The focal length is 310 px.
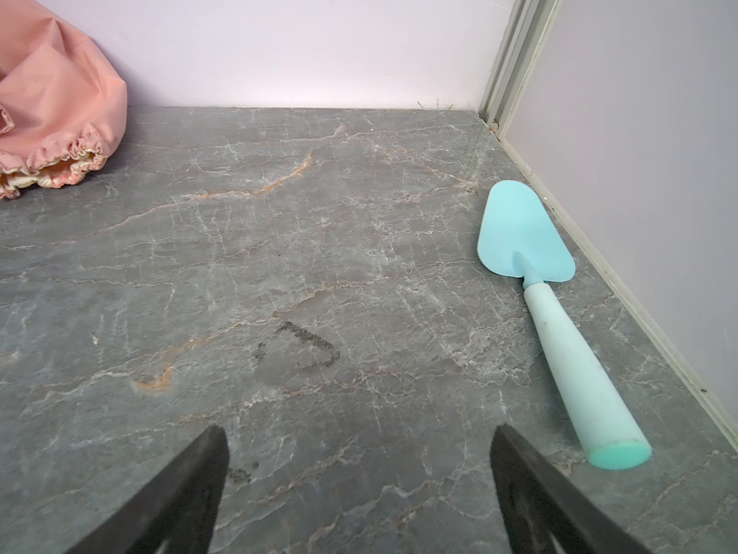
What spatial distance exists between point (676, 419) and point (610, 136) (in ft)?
0.78

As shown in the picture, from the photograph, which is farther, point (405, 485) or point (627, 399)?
point (627, 399)

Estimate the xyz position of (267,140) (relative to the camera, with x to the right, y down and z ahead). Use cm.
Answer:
(-10.7, -13.4, 31.7)

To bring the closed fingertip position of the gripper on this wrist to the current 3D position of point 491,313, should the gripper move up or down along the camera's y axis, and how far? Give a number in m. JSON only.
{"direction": "up", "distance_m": 0.025}

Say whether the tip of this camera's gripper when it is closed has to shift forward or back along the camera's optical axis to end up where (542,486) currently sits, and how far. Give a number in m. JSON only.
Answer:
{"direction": "back", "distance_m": 0.026}

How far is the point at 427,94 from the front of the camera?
1.382 ft

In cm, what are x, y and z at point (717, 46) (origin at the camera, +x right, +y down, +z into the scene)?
(24.4, -15.2, 22.2)

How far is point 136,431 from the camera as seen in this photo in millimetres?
151

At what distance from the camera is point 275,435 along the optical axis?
0.16 metres

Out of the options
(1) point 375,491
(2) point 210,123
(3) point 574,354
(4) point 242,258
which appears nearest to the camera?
(1) point 375,491

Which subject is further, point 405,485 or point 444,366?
point 444,366

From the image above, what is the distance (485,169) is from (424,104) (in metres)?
0.17

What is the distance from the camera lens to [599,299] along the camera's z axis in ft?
0.77

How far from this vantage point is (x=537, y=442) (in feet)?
0.56

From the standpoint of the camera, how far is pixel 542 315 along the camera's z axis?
200 mm

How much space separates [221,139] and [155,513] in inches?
12.54

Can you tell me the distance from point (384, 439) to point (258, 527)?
0.07 metres

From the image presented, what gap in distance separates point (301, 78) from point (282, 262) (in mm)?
271

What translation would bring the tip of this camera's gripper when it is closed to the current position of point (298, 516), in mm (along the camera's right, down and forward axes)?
(-27, 51, 44)

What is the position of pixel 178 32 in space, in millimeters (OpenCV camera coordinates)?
(-208, -250, 324)

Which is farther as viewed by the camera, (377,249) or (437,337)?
(377,249)

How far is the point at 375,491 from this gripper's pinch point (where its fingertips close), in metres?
0.07

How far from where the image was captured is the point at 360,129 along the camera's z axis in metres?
0.35

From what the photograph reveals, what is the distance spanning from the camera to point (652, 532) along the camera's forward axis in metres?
0.15

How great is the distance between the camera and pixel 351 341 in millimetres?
192

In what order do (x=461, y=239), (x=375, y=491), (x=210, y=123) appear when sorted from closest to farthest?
1. (x=375, y=491)
2. (x=461, y=239)
3. (x=210, y=123)
